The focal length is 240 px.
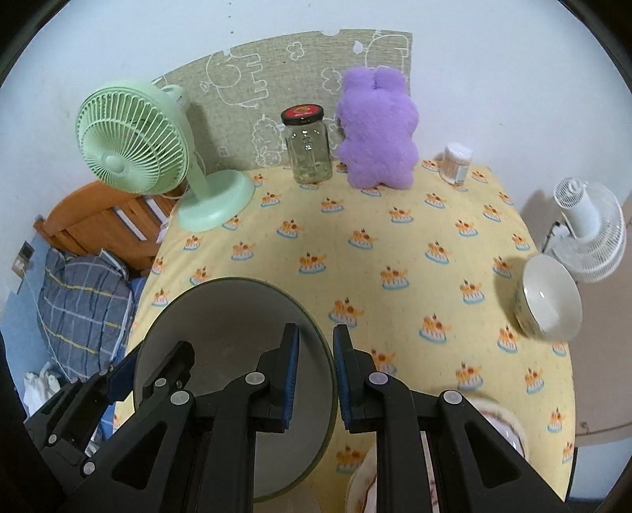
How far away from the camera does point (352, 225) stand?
1.207 feet

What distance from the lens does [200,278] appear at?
35.3 centimetres

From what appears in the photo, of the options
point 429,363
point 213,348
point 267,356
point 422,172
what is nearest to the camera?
point 267,356

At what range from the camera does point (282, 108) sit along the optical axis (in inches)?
15.09

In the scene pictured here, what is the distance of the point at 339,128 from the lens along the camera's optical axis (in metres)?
0.417

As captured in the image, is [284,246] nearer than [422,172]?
Yes

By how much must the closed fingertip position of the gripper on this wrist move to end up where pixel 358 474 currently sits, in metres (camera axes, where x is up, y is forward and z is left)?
(-0.152, 0.034, -0.039)

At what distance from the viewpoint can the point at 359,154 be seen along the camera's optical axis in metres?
0.360

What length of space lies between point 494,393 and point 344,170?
17.69 inches

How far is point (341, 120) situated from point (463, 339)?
0.380 metres

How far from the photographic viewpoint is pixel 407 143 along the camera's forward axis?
0.336 m

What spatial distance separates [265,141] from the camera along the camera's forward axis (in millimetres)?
446

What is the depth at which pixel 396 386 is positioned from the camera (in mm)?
73

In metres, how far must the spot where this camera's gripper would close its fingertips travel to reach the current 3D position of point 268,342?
0.028

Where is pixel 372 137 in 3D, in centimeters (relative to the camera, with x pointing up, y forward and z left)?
(20.9, 33.5, -9.1)

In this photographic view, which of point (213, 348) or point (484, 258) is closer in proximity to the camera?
point (213, 348)

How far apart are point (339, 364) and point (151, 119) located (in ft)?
1.017

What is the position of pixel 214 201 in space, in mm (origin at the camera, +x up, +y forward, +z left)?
(132, 422, 190)

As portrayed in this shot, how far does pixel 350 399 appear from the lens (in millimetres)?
72

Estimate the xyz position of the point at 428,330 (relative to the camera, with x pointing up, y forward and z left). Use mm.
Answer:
(-73, 267, -139)

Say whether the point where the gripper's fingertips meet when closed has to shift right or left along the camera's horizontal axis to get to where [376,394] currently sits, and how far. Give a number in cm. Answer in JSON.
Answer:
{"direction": "right", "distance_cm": 2.0}

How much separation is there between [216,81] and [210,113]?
0.072m

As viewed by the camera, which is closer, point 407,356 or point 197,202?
point 407,356

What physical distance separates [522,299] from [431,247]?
0.158m

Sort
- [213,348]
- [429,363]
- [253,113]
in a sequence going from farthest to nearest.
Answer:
[253,113] > [429,363] > [213,348]

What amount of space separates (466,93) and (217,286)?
20.64 inches

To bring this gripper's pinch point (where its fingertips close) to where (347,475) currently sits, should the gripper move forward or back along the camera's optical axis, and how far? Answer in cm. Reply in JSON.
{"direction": "forward", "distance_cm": 6.2}
